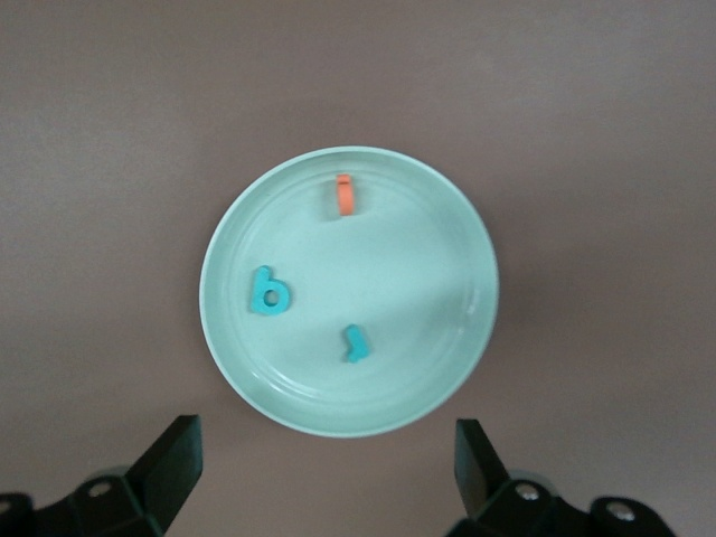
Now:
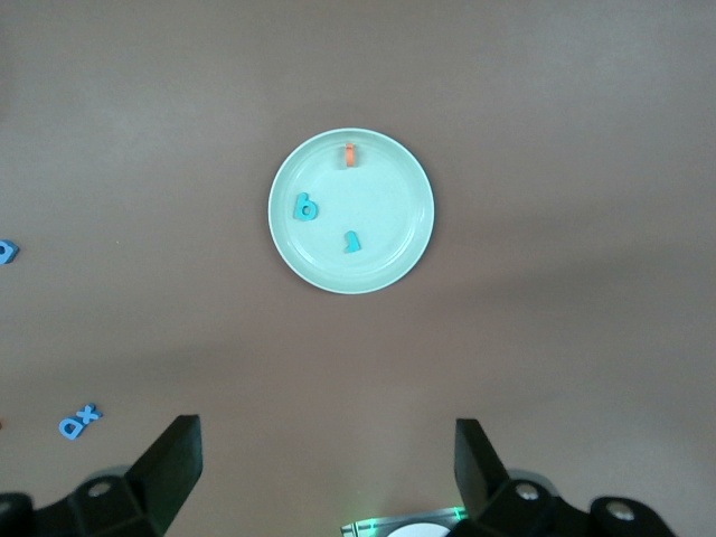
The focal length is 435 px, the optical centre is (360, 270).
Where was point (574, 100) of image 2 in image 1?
[701, 83]
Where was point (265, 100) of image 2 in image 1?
[180, 103]
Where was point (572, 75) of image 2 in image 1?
[698, 42]
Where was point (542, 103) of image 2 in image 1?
[652, 91]
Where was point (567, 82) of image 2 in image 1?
[691, 54]
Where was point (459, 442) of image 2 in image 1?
on the gripper
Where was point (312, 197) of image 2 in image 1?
[280, 273]
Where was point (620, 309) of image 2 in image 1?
out of view
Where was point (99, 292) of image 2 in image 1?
out of view
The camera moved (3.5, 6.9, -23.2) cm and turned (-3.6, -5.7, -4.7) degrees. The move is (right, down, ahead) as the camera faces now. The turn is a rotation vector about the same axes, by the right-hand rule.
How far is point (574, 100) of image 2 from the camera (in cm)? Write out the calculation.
Same point in image 1: (701, 83)
Lens distortion: small
Corrected for the turn = (701, 83) rotated by (3.6, 5.7, 4.7) degrees = (807, 65)
Parallax in x = 807 - 574 = 233 px
Pixels from centre = 807 - 360 = 447 px
Depth = (focal length * move right - pixels from centre * move ahead) / parallax = (435 * 3.5 - 447 * (-23.2)) / 233 = (1522.5 - (-10370.4)) / 233 = 11892.9 / 233 = 51.0 cm
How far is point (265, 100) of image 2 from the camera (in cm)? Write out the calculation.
Same point in image 1: (180, 103)
Lens distortion: small
Corrected for the turn = (180, 103) rotated by (3.6, 5.7, 4.7) degrees = (240, 65)
Parallax in y = 65 - 100 = -35 px
Pixels from centre = 65 - 270 = -205 px
Depth = (focal length * move down - pixels from centre * move ahead) / parallax = (435 * 6.9 - (-205) * (-23.2)) / (-35) = (3001.5 - 4756) / (-35) = -1754.5 / (-35) = 50.1 cm
